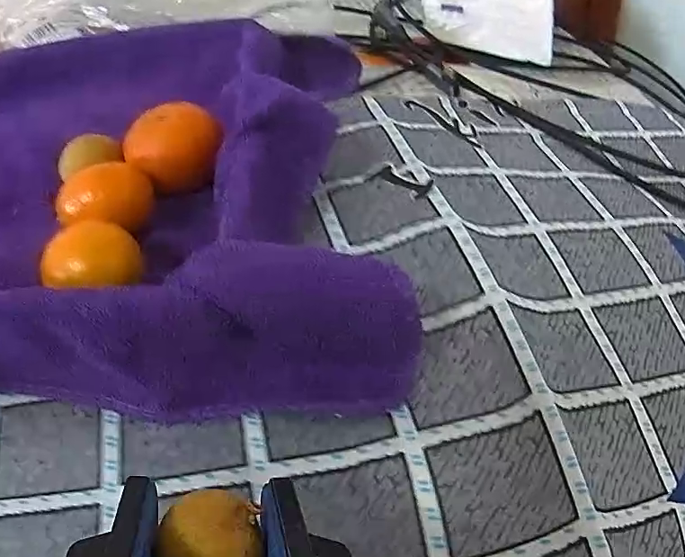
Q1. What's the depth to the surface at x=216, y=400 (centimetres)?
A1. The camera is 15.1 centimetres from the surface at x=216, y=400.

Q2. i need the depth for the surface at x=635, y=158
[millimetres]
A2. Approximately 268 millimetres.

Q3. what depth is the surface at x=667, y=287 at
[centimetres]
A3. It's 20.0 centimetres away.

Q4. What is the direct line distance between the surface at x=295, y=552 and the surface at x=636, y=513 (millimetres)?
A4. Looks like 109 millimetres.

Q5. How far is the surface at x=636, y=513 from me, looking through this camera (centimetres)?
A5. 13.3 centimetres or so.

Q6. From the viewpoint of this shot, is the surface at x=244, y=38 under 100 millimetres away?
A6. no

